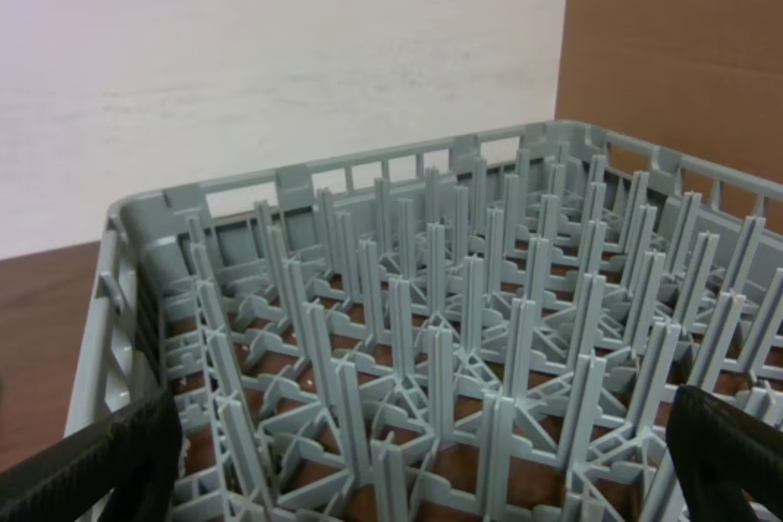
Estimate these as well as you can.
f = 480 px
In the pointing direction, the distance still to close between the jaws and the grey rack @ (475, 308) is 21.0cm.
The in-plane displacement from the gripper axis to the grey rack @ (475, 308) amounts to 3.2cm to the right and 9.7cm down.
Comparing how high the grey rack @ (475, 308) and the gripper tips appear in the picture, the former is higher.
